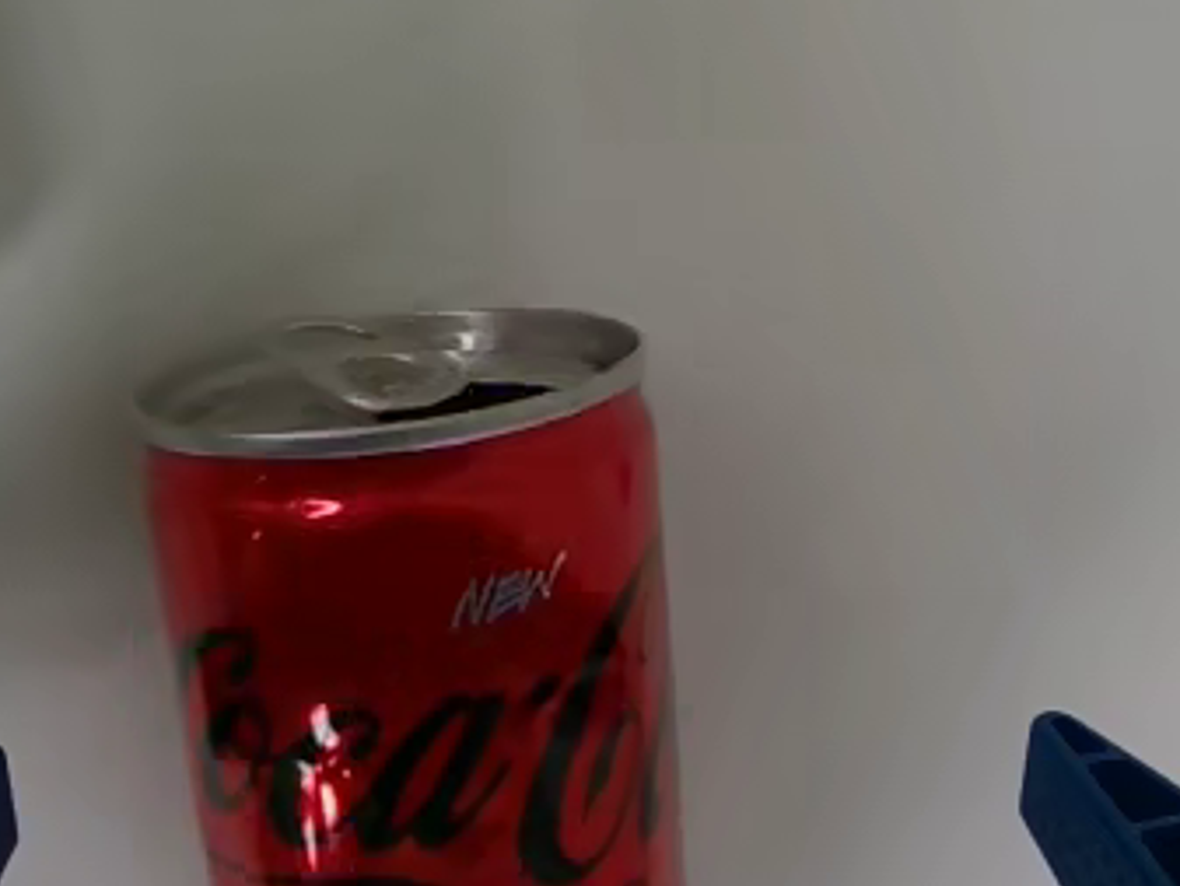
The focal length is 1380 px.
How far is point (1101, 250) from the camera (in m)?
0.196
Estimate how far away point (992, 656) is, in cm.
20.5
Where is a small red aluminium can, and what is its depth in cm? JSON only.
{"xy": [421, 642], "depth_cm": 12.3}
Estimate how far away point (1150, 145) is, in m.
0.195
